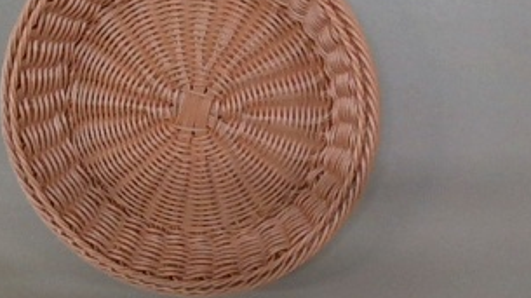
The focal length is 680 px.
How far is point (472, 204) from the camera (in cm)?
58.3
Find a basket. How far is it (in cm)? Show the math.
Location: (188, 81)
Edges: (2, 105), (376, 105)
Apparent size = 376 - 2 = 374 px
True size ~ 28.8 cm
Depth = focal length * true size / apparent size = 680 * 28.8 / 374 = 52.4 cm
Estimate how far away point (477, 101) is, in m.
0.56
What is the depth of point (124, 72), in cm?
55.3
